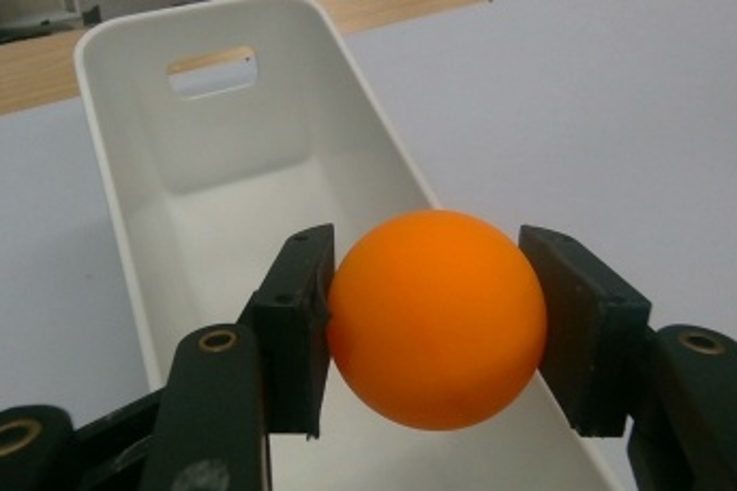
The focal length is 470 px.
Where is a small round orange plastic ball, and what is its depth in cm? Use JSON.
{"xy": [438, 333], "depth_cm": 7.9}
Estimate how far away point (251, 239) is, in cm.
25.6
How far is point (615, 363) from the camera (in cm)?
7.6
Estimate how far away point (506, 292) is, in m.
0.083
